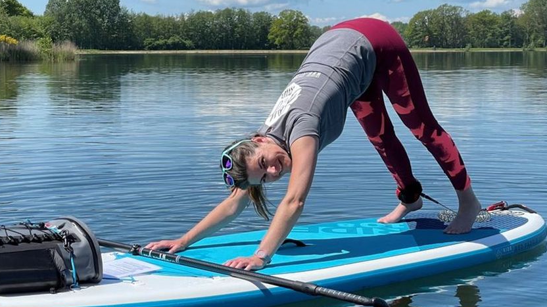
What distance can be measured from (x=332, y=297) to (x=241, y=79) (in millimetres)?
30310

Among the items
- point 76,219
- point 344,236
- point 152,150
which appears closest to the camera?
point 76,219

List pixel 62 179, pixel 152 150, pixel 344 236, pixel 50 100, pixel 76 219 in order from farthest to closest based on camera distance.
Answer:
pixel 50 100, pixel 152 150, pixel 62 179, pixel 344 236, pixel 76 219

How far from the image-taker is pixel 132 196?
29.1ft

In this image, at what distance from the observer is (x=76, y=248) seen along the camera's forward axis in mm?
4865

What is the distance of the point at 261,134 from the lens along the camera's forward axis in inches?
216

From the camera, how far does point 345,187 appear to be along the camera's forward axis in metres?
9.55

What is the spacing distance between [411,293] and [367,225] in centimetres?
125

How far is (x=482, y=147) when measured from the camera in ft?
42.5

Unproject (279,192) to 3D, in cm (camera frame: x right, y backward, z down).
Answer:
(7, -953, 48)

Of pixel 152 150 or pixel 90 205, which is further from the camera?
pixel 152 150

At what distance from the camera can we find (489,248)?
6.64 m

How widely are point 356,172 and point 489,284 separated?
4477 millimetres

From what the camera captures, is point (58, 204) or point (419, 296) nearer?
point (419, 296)

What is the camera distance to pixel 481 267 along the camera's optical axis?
21.7ft

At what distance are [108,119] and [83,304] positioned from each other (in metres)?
12.9

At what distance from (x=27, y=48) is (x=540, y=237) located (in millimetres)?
50253

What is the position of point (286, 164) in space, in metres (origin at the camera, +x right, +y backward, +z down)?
(0.09, -5.32, 0.08)

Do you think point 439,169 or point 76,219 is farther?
point 439,169

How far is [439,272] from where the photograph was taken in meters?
6.30

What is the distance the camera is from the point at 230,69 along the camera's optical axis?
48.9 meters

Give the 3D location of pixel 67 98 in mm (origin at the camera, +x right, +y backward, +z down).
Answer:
(-6286, -23007, -1686)

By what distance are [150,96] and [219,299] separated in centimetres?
1975
